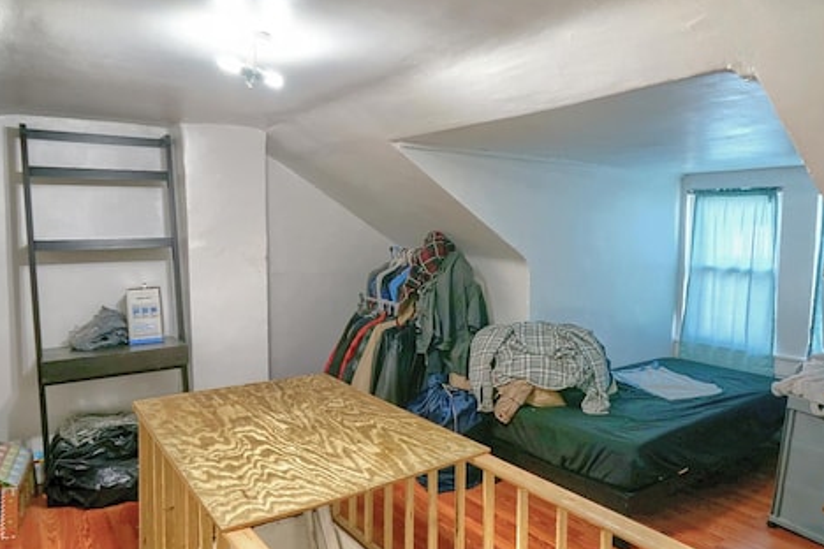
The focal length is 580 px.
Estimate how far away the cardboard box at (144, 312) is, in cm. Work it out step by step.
Edge pixels: (143, 285), (147, 345)
Physical size ≈ 35.2 cm
Apparent size = √((147 - 143)² + (345 - 285)²) = 60 px
Distance = focal length × physical size / apparent size = 580 × 35.2 / 60 = 340.3 cm
